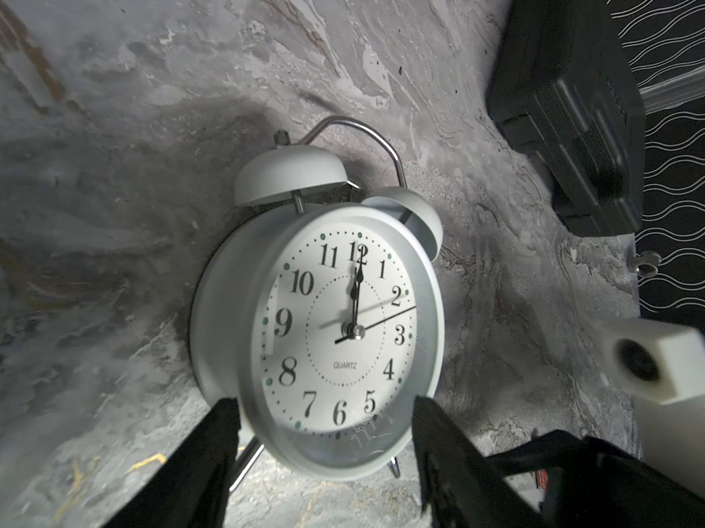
### Quick one: depth of point [403, 259]?
137 millimeters

### Quick one: depth of point [133, 240]?
117 millimeters

### Quick one: depth of the alarm at [336, 320]?
121 millimeters

### Quick one: depth of point [421, 120]?
236 millimeters

### Quick one: depth of point [68, 133]?
104 millimeters

### Quick one: depth of point [295, 343]?
109 millimeters

### How much distance separates the camera from point [614, 171]?
339 millimeters

